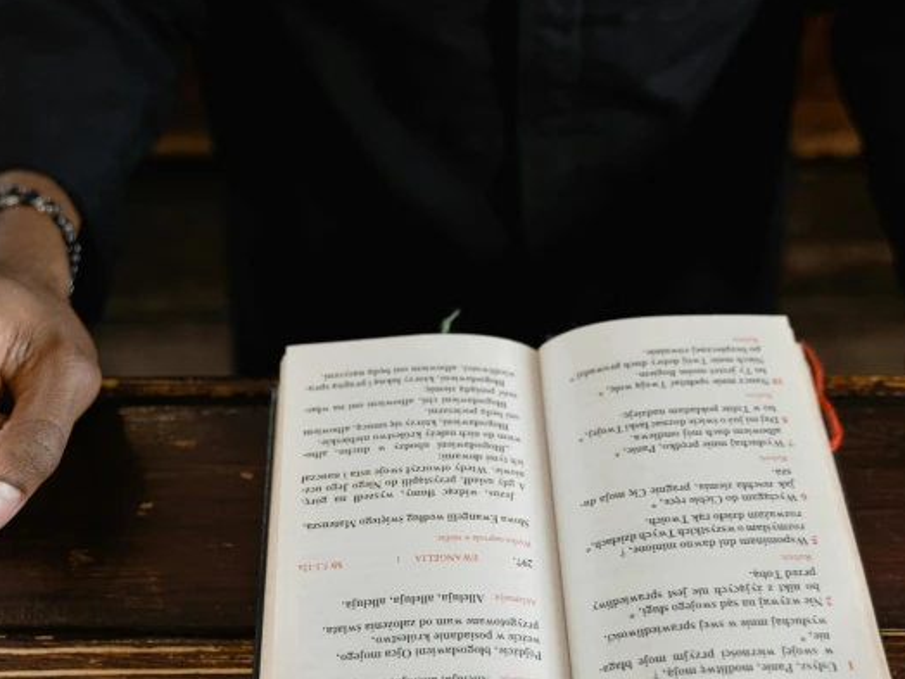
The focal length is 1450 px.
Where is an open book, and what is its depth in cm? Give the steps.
Location: (565, 591)
Opposite edges: (265, 581), (871, 607)
Size in pixels = sqrt((871 - 265)^2 + (607 - 581)^2) = 607 px
Physical size: about 21.2 cm
Distance = focal length * physical size / size in pixels = 1450 * 21.2 / 607 = 50.6 cm
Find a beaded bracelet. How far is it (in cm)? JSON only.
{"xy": [7, 203], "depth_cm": 68.4}
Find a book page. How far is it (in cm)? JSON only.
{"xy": [411, 591], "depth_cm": 50.5}
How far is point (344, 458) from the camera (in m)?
0.549
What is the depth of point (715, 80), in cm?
80.2
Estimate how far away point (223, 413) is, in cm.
62.5
